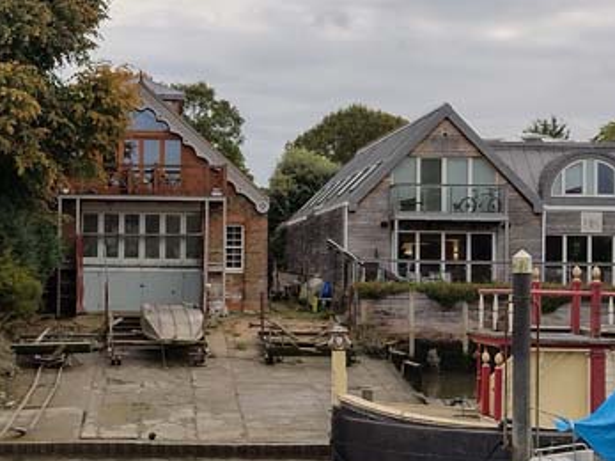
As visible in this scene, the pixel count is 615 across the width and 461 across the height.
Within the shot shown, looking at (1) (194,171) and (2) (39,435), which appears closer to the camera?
(2) (39,435)

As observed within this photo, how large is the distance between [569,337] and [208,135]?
44.3 m

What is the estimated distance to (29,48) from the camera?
31.9m

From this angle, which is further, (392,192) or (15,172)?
(392,192)

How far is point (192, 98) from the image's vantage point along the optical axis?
66.7 metres

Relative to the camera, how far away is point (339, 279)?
135 feet

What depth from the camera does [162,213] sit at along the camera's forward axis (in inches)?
1533

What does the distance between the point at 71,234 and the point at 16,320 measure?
19.1 feet

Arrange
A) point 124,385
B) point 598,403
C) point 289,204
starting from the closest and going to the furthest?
point 598,403, point 124,385, point 289,204

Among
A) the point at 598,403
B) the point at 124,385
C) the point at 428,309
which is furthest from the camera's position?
the point at 428,309

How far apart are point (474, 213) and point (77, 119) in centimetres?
1553

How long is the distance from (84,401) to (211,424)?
3674 millimetres

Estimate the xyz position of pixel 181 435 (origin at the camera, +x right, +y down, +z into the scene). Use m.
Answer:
(-2.83, 4.62, 24.75)

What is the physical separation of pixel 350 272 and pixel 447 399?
36.1 feet

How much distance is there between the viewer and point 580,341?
22.2 metres

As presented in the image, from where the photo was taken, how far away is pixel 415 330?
36171 millimetres

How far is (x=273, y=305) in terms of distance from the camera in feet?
138

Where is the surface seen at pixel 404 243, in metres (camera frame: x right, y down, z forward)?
(3.56, 0.49, 41.22)

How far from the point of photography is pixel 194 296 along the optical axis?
1532 inches

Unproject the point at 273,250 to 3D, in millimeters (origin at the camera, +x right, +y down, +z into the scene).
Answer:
(-1803, 1089, 59003)

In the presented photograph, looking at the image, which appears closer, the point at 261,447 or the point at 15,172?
the point at 261,447

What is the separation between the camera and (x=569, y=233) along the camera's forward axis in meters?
42.2

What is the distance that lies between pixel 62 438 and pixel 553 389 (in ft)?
34.5
